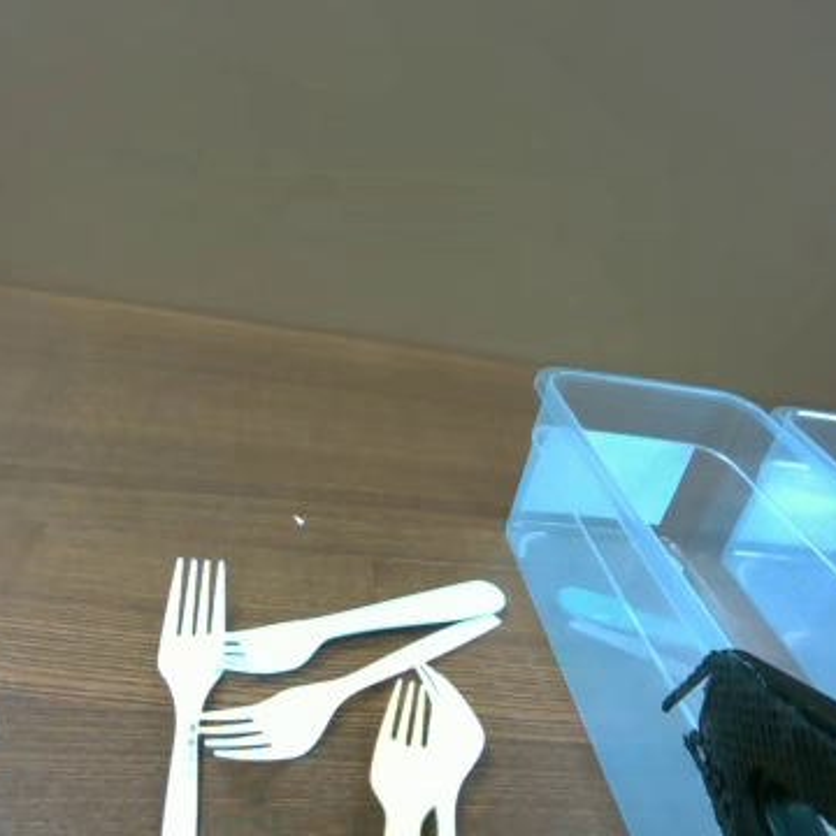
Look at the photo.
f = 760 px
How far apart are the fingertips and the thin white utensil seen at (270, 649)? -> Distance from the claw tips to the thin white utensil seen at (270, 649) is estimated at 23.4 cm.
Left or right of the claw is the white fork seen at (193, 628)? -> For alignment with the white fork seen at (193, 628), the direction of travel is left.
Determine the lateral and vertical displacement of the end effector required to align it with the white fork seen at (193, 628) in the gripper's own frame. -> To line the gripper up with the white fork seen at (193, 628) in its own frame, it should move 6.4 cm left and 15.3 cm down.
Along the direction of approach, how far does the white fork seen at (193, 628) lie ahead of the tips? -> Measured along the approach axis, the fingertips are short of the white fork seen at (193, 628) by 18.3 cm.
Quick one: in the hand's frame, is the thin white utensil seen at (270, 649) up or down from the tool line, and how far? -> For the arm to point straight at the thin white utensil seen at (270, 649), its up/down shift in the gripper's own frame is 15.5 cm down.
